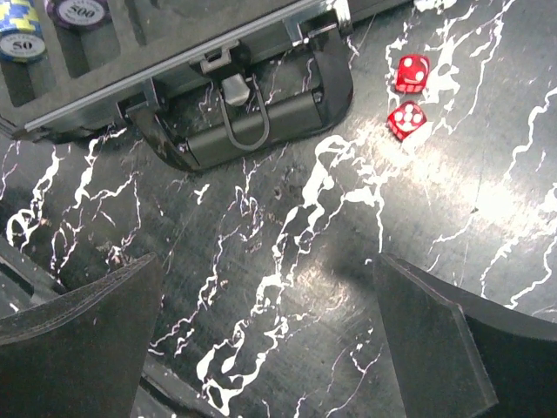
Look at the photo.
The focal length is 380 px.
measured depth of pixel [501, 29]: 22.7cm.
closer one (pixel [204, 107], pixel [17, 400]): Pixel [17, 400].
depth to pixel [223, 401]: 27.7cm.
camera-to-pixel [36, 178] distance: 31.2cm.
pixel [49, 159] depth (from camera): 30.8cm.
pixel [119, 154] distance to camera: 29.2cm.
